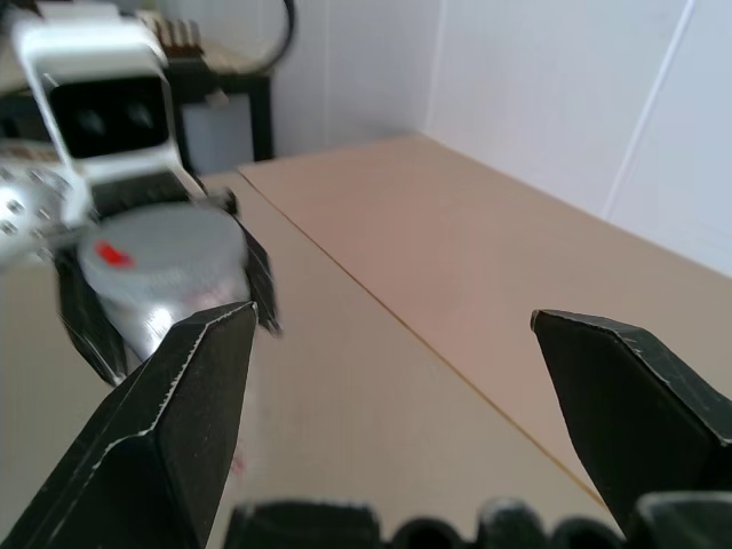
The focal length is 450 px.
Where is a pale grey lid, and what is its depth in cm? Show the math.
Position in the image: (161, 252)
Edge pixels: (81, 263), (245, 241)
Apparent size = √((245 - 81)² + (263 - 241)²) = 165 px
Physical size ≈ 5.0 cm
Distance = focal length × physical size / apparent size = 450 × 5.0 / 165 = 13.6 cm
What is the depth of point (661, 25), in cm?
52.4
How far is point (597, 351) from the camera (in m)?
0.079
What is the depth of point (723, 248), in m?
0.538
